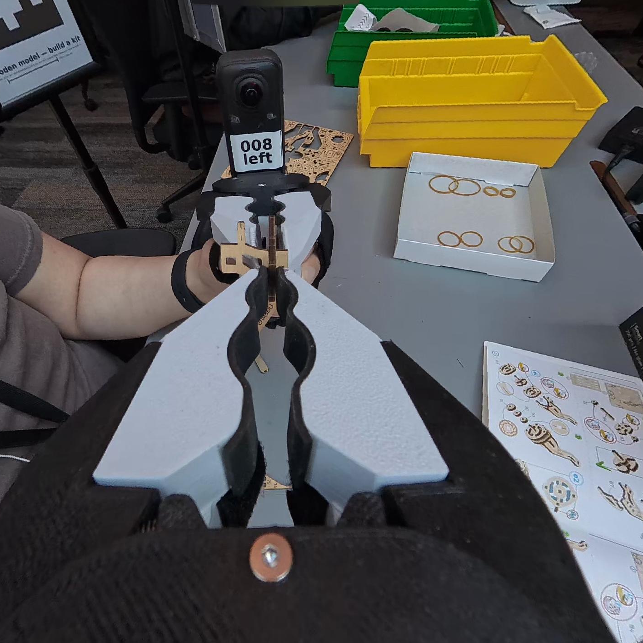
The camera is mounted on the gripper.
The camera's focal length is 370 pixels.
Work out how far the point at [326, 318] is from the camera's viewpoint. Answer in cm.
About 10.6cm
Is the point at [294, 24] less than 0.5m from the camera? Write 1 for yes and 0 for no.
0
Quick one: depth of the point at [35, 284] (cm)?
About 33.0cm
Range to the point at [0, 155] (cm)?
About 174.9cm
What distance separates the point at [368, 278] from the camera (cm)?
About 45.8cm
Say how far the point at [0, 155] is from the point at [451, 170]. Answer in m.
About 2.401m
